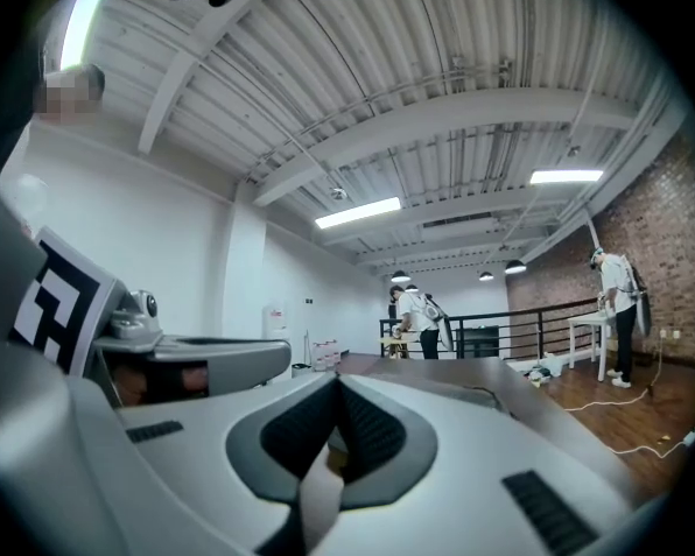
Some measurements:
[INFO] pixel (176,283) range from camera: 155.6 centimeters.
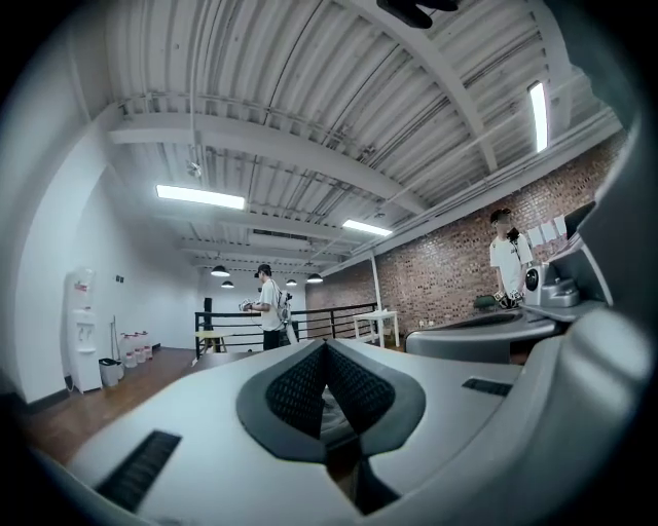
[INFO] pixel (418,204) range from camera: 293.3 centimeters.
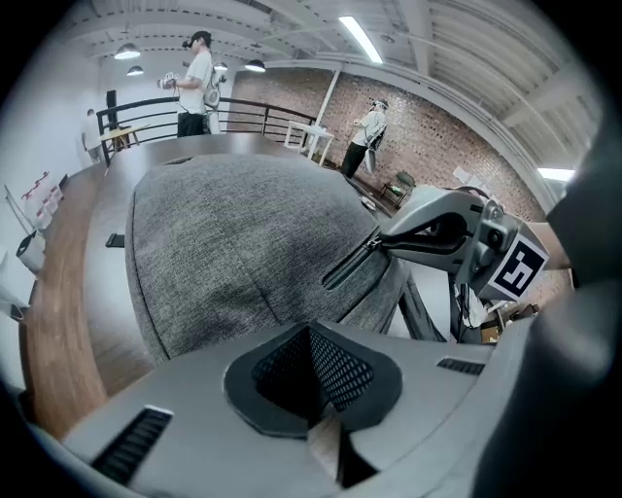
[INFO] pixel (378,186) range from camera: 334.5 centimeters.
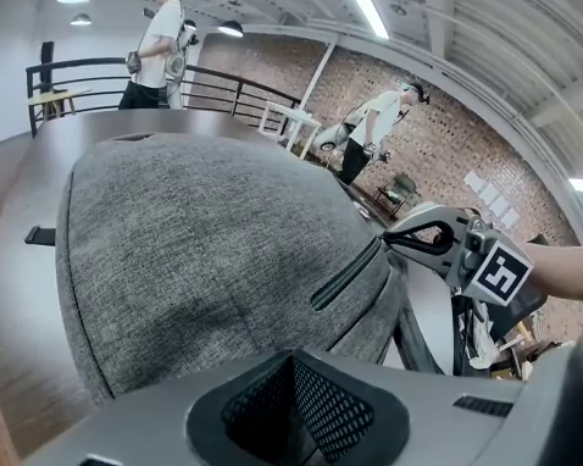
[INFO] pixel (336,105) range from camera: 346.9 centimeters.
